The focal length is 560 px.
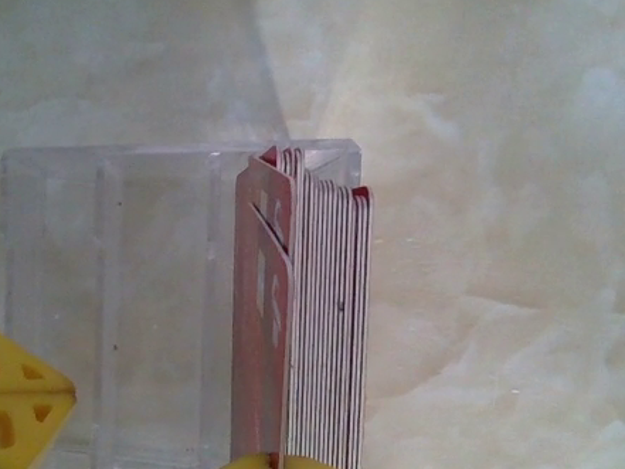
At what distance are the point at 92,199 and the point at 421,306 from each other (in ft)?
0.395

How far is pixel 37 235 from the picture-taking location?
0.198 metres

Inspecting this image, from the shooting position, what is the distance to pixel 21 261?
0.198 m

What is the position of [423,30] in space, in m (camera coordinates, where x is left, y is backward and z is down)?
(-0.035, -0.186, -0.065)

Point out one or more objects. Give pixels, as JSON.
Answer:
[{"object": "clear plastic stand", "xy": [101, 315]}]

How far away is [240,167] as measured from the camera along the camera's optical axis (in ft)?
0.626

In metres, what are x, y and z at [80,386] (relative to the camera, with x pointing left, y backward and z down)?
(0.085, -0.194, 0.055)

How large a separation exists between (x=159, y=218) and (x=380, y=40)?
0.095 meters

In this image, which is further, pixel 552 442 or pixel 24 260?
pixel 24 260

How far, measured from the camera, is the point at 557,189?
180 mm

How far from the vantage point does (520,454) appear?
0.179m

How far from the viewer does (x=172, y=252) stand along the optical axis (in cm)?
19.2

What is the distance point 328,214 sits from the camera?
102 millimetres

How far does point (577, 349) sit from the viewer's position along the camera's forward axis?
178mm

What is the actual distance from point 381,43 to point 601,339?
0.117 m

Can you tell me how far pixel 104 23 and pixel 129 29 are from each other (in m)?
0.010
